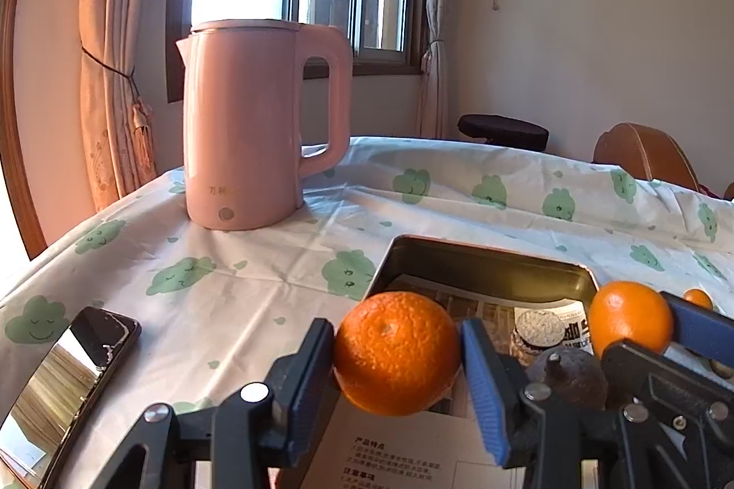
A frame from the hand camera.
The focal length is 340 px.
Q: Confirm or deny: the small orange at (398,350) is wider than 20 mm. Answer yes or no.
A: yes
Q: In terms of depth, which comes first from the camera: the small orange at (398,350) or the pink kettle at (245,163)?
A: the small orange
